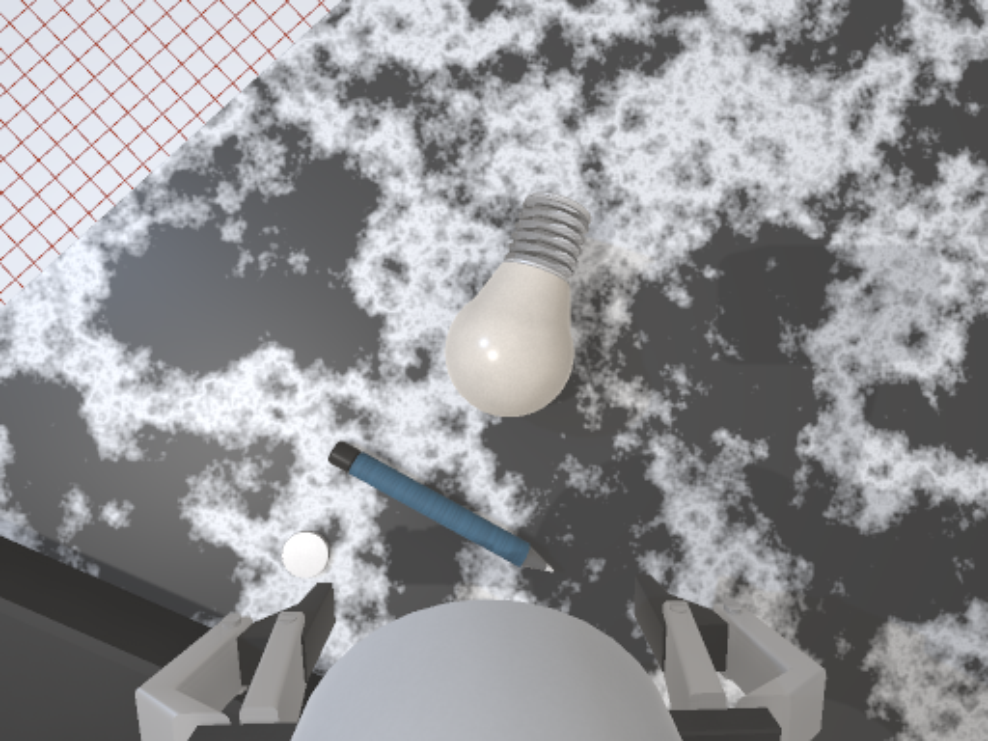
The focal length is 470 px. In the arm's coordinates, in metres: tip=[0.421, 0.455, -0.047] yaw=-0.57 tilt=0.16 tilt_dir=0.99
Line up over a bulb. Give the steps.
Bulb: at (521, 315)
Going straight down, the gripper lands at: (484, 552)
Gap right in the image ~ 0.013 m
Gap up in the image ~ 0.089 m
Image right, in the arm's axes = (cos(yaw), sin(yaw)) = (cos(-0.57), sin(-0.57)) = (0.842, -0.540)
Image up, in the arm's axes = (-sin(yaw), cos(yaw)) = (0.540, 0.842)
Move = gap right * image right + gap up * image up = 0.013 * (0.842, -0.540) + 0.089 * (0.540, 0.842) = (0.059, 0.068) m
New position = tip + move = (0.421, 0.455) + (0.059, 0.068) = (0.480, 0.523) m
Length of the move = sqrt(0.059**2 + 0.068**2) = 0.090 m
Already lined up (within 0.02 m)? 0.090 >= 0.02, so no
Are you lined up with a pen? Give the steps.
Pen: at (435, 506)
Going straight down, the gripper lands at: (484, 552)
Gap right in the image ~ -0.018 m
Gap up in the image ~ 0.021 m
Image right, in the arm's axes = (cos(yaw), sin(yaw)) = (cos(-0.57), sin(-0.57)) = (0.842, -0.540)
Image up, in the arm's axes = (-sin(yaw), cos(yaw)) = (0.540, 0.842)
Move = gap right * image right + gap up * image up = -0.018 * (0.842, -0.540) + 0.021 * (0.540, 0.842) = (-0.004, 0.027) m
New position = tip + move = (0.421, 0.455) + (-0.004, 0.027) = (0.417, 0.482) m
Length of the move = sqrt((-0.004)**2 + 0.027**2) = 0.027 m
Lined up (within 0.02 m)? 0.027 >= 0.02, so no
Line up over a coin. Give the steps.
Coin: at (305, 554)
Going straight down, the gripper lands at: (484, 552)
Gap right in the image ~ -0.070 m
Gap up in the image ~ 0.002 m
Image right, in the arm's axes = (cos(yaw), sin(yaw)) = (cos(-0.57), sin(-0.57)) = (0.842, -0.540)
Image up, in the arm's axes = (-sin(yaw), cos(yaw)) = (0.540, 0.842)
Move = gap right * image right + gap up * image up = -0.070 * (0.842, -0.540) + 0.002 * (0.540, 0.842) = (-0.058, 0.039) m
New position = tip + move = (0.421, 0.455) + (-0.058, 0.039) = (0.363, 0.494) m
Length of the move = sqrt((-0.058)**2 + 0.039**2) = 0.070 m
Already lined up (within 0.02 m)? 0.070 >= 0.02, so no
